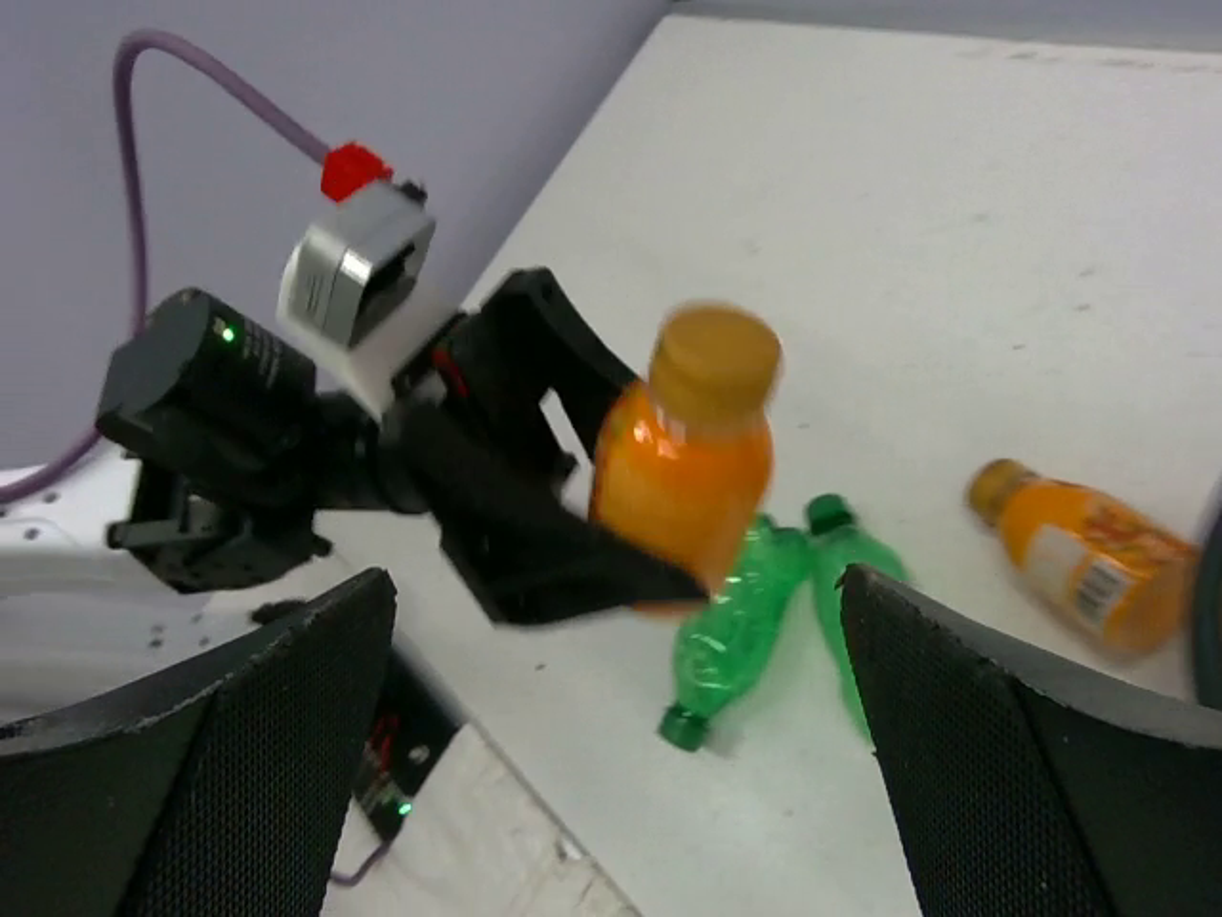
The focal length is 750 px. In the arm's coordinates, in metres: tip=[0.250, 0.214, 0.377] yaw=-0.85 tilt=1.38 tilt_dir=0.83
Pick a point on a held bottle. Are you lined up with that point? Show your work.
Held bottle: pixel (690, 459)
Going straight down, the gripper lands at: (946, 752)
Gap right in the picture ~ -0.017 m
Gap up in the picture ~ 0.061 m
Picture right, in the arm's axes = (cos(yaw), sin(yaw)) = (cos(-0.85), sin(-0.85)) = (0.660, -0.751)
Picture up, in the arm's axes = (-sin(yaw), cos(yaw)) = (0.751, 0.660)
Move = gap right * picture right + gap up * picture up = -0.017 * (0.660, -0.751) + 0.061 * (0.751, 0.660) = (0.035, 0.053) m
Target = tip + move = (0.250, 0.214) + (0.035, 0.053) = (0.285, 0.267) m
Distance to move = sqrt(0.035**2 + 0.053**2) = 0.064 m
Lined up (within 0.02 m)? 0.064 >= 0.02, so no
